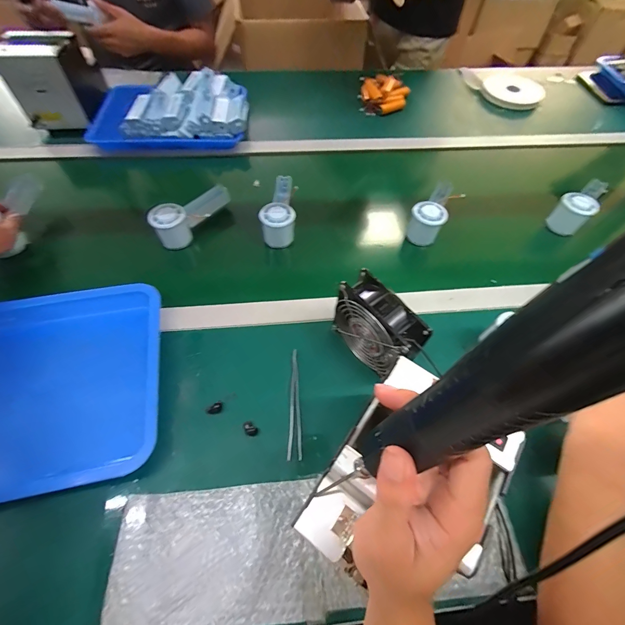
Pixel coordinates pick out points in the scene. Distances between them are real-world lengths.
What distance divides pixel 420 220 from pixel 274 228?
0.831ft

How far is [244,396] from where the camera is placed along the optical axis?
1.439 ft

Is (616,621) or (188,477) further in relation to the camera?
(188,477)

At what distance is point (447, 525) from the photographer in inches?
7.02

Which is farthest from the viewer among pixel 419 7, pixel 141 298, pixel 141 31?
pixel 419 7

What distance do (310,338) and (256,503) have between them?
0.217m

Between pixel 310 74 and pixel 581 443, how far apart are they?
3.541 ft

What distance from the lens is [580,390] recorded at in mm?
108

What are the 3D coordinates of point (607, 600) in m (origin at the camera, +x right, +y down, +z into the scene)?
(0.259, 0.254, 0.286)

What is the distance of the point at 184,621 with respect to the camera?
1.050 ft

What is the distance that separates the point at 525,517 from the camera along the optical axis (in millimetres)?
404

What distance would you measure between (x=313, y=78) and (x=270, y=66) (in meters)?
0.230

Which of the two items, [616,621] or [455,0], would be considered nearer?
[616,621]

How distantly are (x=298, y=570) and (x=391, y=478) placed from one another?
261mm

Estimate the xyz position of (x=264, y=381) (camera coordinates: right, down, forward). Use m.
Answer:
(-0.066, 0.096, 0.449)

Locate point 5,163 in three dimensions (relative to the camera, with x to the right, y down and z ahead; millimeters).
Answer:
(-665, -323, 703)

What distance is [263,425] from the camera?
1.450 feet

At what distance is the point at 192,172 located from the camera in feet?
2.544

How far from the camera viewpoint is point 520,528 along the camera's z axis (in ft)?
1.322

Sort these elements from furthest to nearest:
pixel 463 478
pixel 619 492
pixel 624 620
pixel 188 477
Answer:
pixel 188 477 > pixel 619 492 > pixel 624 620 > pixel 463 478

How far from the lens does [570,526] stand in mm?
331

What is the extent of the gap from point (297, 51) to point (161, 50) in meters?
0.420

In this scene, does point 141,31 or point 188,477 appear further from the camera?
point 141,31
